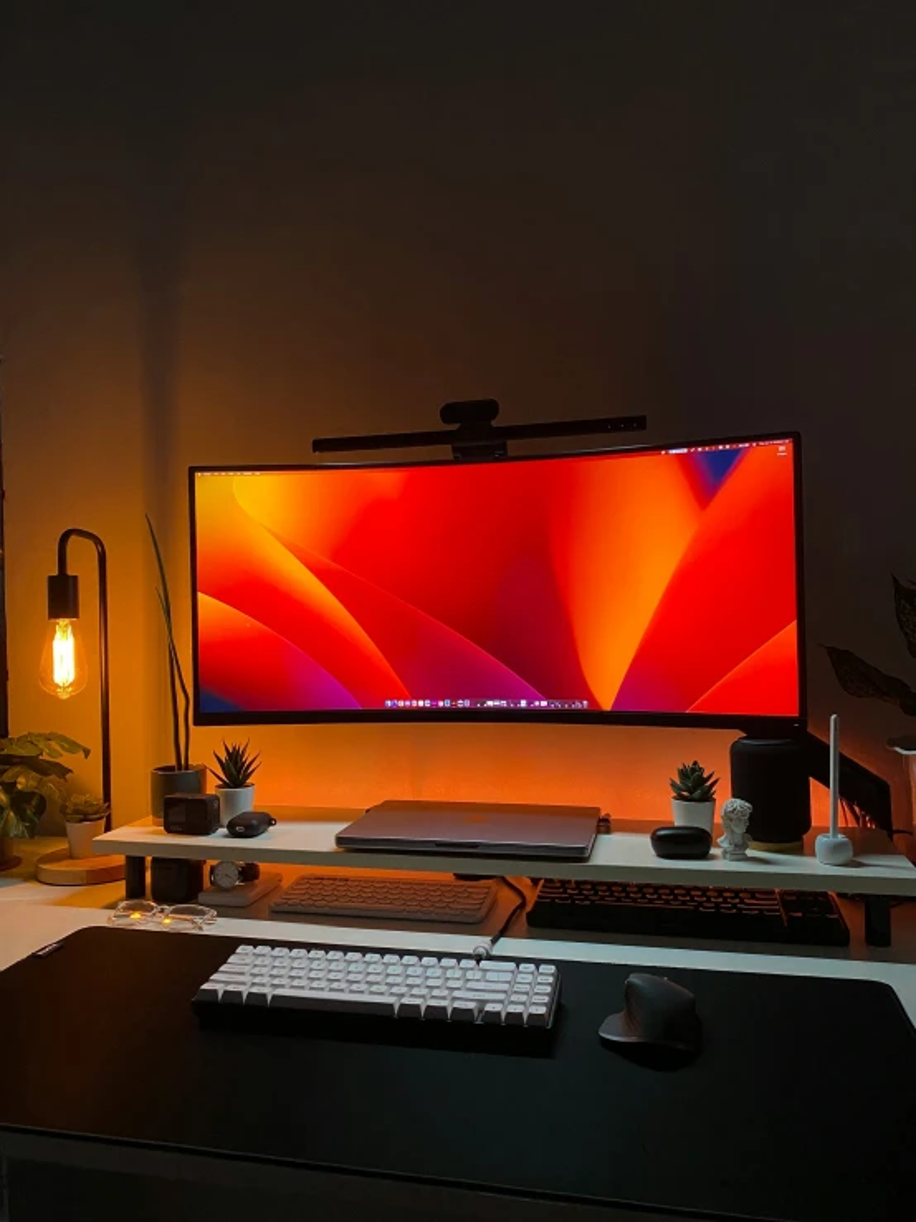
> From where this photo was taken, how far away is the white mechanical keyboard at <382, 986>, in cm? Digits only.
125.5
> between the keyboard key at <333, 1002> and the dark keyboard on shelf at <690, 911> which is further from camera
dark keyboard on shelf
